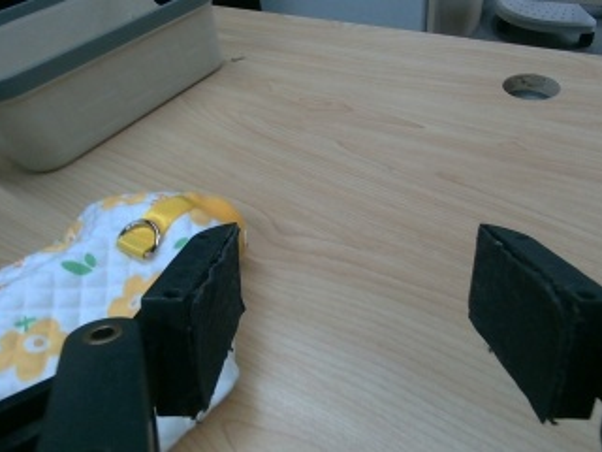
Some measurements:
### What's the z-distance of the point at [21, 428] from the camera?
Around 65mm

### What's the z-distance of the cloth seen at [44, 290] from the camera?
Around 195mm

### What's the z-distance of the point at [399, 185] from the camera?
Around 301mm

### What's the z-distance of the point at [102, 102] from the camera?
Around 386mm

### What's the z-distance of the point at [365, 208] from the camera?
Around 291mm

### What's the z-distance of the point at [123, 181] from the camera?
Around 356mm

